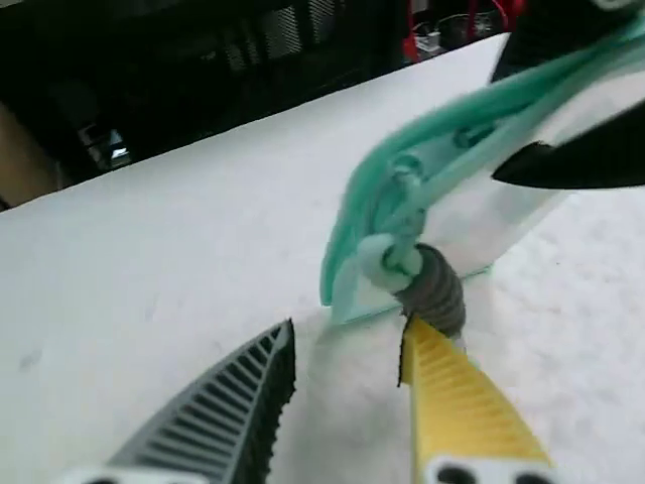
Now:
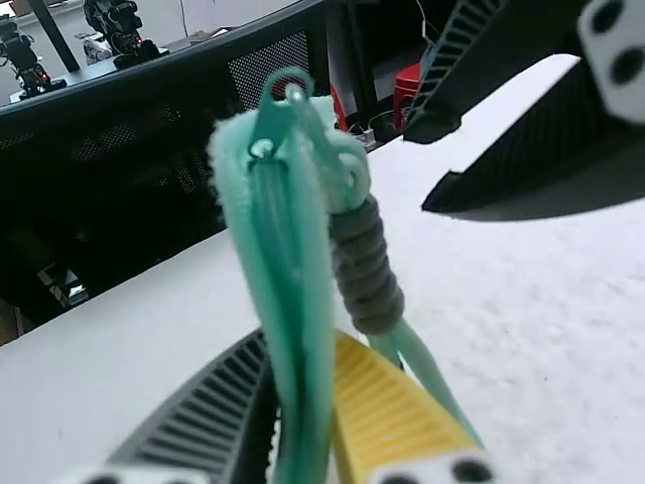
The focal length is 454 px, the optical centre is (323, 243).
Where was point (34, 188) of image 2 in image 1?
[84, 40]
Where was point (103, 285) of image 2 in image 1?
[147, 151]
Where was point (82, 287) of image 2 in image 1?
[125, 150]
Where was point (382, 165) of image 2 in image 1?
[447, 72]
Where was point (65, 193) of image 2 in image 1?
[114, 50]
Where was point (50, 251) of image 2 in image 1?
[95, 110]
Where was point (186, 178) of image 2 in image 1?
[236, 57]
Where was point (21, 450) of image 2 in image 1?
[64, 294]
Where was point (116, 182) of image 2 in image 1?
[166, 46]
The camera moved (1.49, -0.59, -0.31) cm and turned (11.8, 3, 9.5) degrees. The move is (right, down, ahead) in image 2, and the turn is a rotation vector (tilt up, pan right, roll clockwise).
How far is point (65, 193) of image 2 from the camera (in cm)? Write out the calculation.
Same point in image 1: (114, 50)
Lens distortion: small
Corrected for the turn = (114, 50) rotated by (-11.8, -3, -9.5) degrees = (76, 186)
Disparity in x = 76 - 65 = 11 px
Pixels from centre = 76 - 323 = -247 px
Depth = (focal length * move right - pixels from centre * move ahead) / disparity = (454 * 1.49 - (-247) * (-0.31)) / 11 = (676.46 - 76.57) / 11 = 599.89 / 11 = 54.5 cm
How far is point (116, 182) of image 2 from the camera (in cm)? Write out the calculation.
Same point in image 1: (166, 46)
Lens distortion: small
Corrected for the turn = (166, 46) rotated by (-11.8, -3, -9.5) degrees = (127, 175)
Disparity in x = 127 - 116 = 11 px
Pixels from centre = 127 - 323 = -196 px
Depth = (focal length * move right - pixels from centre * move ahead) / disparity = (454 * 1.49 - (-196) * (-0.31)) / 11 = (676.46 - 60.76) / 11 = 615.7 / 11 = 56.0 cm
